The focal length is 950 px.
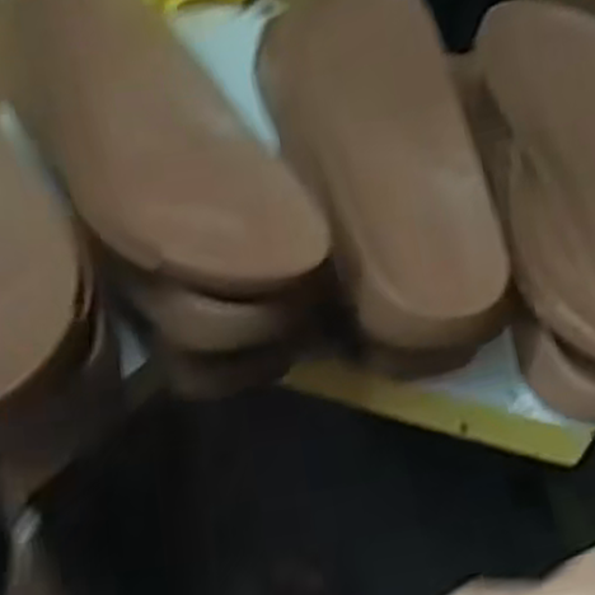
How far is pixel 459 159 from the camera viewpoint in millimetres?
530

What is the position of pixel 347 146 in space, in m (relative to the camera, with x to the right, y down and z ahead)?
(0.028, -0.085, 0.537)

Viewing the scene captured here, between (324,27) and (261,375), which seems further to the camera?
(324,27)

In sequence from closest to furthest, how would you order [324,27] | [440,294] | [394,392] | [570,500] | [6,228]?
[6,228] < [440,294] < [394,392] < [324,27] < [570,500]

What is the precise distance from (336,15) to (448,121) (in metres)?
0.119

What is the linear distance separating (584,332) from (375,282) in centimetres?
11.6

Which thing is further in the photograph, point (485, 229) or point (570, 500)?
point (570, 500)

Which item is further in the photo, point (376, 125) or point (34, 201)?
point (376, 125)

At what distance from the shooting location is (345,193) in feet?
1.721

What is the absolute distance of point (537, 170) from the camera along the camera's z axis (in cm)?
56.5

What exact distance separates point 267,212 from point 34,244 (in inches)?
4.61

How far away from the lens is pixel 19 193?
0.460 m

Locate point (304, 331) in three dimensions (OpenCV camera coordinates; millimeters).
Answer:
(4, 19, 527)

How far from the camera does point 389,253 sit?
0.502 metres

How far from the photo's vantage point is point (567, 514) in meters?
1.327

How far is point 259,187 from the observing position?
49.4 cm

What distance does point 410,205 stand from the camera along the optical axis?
1.696ft

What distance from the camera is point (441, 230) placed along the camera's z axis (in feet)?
1.672

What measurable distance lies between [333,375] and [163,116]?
0.564 feet

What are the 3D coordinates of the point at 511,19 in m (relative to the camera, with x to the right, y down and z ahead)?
(0.136, -0.177, 0.616)

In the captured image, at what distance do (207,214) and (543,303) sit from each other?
186 mm

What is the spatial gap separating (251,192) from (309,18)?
0.182m

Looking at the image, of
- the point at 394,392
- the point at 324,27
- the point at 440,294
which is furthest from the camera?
the point at 324,27
